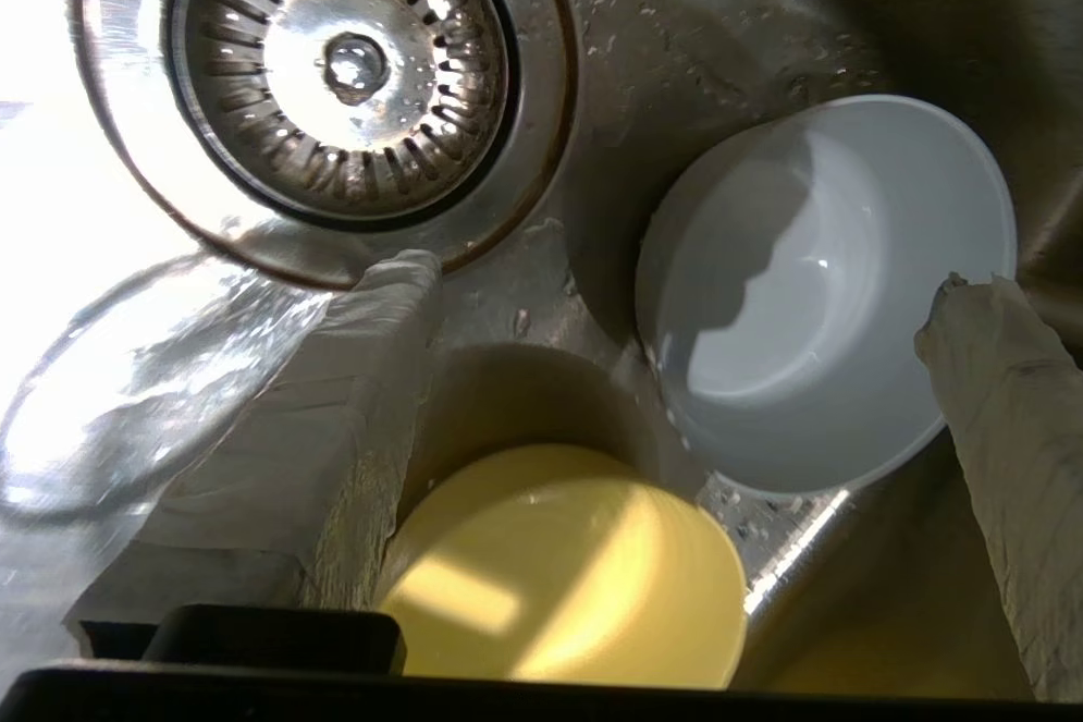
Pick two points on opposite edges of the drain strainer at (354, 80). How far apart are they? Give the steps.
True size ≈ 8.4 cm
Edges: (177, 80), (508, 80)
Size in pixels = 508 - 177 = 331 px
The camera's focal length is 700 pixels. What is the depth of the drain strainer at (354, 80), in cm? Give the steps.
Depth = focal length × true size / size in pixels = 700 × 8.4 / 331 = 17.8 cm
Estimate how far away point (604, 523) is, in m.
0.23
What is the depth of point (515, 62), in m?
0.20
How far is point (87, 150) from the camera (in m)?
0.17
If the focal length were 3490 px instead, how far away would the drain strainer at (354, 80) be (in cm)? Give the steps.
Depth = focal length × true size / size in pixels = 3490 × 8.4 / 331 = 88.6 cm
